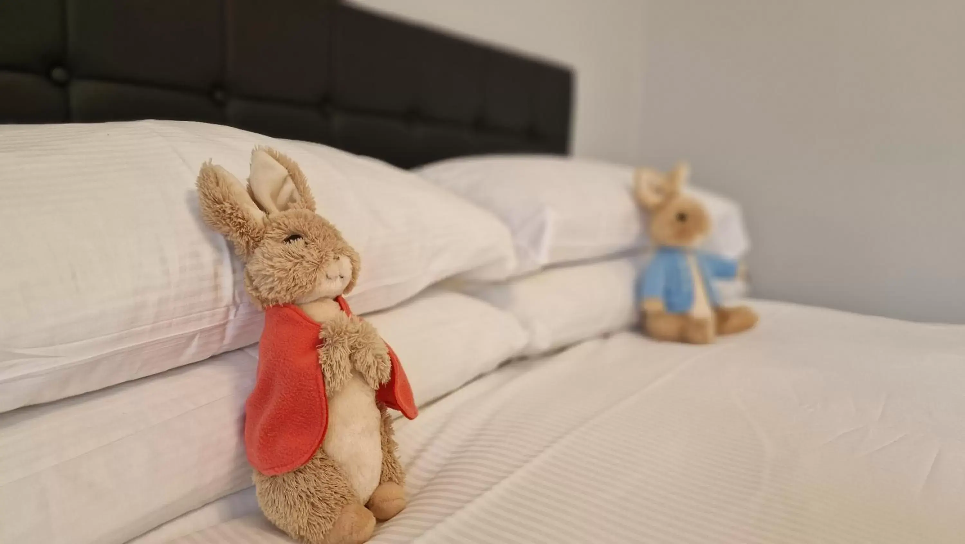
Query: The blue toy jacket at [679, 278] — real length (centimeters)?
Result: about 14.0 cm
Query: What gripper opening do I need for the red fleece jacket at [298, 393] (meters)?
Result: about 0.117 m
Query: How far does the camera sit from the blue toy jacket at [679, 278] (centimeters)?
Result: about 98.5 cm
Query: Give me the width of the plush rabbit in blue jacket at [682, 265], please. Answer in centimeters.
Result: about 13.4 cm
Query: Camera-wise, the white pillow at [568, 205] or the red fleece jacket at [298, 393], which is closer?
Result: the red fleece jacket
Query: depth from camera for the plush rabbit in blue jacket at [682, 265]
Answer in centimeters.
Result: about 99.7 cm
